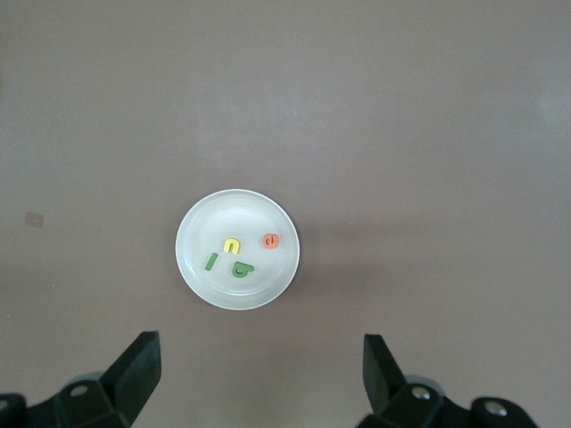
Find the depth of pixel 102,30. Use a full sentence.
The depth of pixel 102,30 is 53cm.

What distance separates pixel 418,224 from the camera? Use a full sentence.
The scene depth at pixel 418,224 is 57cm.

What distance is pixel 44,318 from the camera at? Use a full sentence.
The range from the camera to pixel 44,318 is 60cm.

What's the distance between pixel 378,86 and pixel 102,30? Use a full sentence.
Pixel 378,86 and pixel 102,30 sit about 44cm from each other.

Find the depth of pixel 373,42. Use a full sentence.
The camera's distance to pixel 373,42 comes out to 53cm.

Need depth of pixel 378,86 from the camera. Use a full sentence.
Along the camera's viewing axis, pixel 378,86 is 54cm out.

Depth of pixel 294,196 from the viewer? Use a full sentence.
From the lens, pixel 294,196 is about 56cm away.

